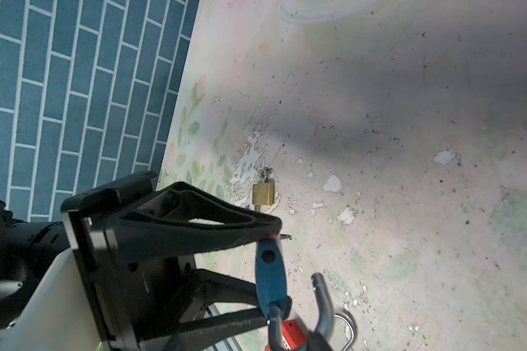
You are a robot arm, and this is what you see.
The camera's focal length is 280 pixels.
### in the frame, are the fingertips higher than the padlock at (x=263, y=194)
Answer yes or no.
No.

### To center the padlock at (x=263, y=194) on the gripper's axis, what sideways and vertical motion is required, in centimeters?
3.3 to the right and 8.9 down

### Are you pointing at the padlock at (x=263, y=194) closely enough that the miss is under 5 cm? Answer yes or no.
No.

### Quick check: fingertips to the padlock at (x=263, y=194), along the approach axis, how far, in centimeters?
26.5

